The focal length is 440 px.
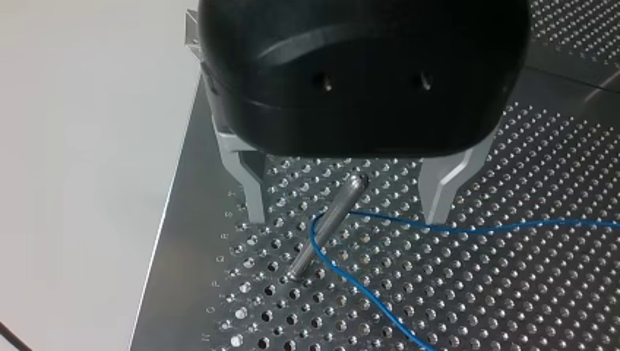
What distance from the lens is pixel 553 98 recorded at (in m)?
0.563

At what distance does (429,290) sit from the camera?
15.62 inches

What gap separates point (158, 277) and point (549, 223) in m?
0.381

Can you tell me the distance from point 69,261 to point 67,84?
0.562 ft

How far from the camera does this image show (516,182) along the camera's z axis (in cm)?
48.1

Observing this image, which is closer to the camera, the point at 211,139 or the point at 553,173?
the point at 211,139

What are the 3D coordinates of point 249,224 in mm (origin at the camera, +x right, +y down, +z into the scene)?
(-56, 30, 376)

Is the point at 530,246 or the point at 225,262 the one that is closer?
the point at 225,262

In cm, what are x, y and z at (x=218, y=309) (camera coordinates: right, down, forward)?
(-7.3, 9.1, 33.8)

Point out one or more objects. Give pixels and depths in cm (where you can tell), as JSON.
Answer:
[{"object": "upright post", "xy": [326, 227], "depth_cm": 27.9}, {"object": "blue cable", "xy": [345, 274]}]

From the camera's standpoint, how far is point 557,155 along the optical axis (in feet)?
1.693

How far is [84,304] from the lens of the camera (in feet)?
1.046

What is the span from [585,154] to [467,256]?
9.29 inches

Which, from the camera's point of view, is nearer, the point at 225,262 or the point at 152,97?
the point at 225,262

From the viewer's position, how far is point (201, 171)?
1.268 ft

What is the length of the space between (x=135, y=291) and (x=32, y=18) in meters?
0.299

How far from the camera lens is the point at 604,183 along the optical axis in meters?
0.516

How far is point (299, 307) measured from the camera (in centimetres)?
35.5
